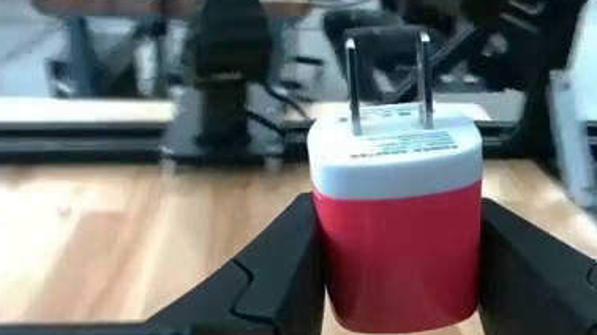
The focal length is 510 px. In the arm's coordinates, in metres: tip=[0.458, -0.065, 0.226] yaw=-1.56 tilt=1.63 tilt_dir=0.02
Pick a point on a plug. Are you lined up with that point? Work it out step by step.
Plug: at (397, 228)
Spot straight below the gripper: (398, 229)
Error right in the image: about -0.002 m
Error up in the image: about -0.020 m
Image right, in the arm's axes = (cos(yaw), sin(yaw)) = (cos(-1.56), sin(-1.56)) = (0.011, -1.000)
Image up, in the arm's axes = (-sin(yaw), cos(yaw)) = (1.000, 0.011)
Move = error right * image right + error up * image up = -0.002 * (0.011, -1.000) + (-0.020) * (1.000, 0.011) = (-0.020, 0.002) m
Goal = tip + move = (0.458, -0.065) + (-0.020, 0.002) = (0.438, -0.063) m
Length of the move = sqrt((-0.020)^2 + 0.002^2) = 0.02010 m
Lined up (within 0.02 m)? 0.02010 >= 0.02, so no
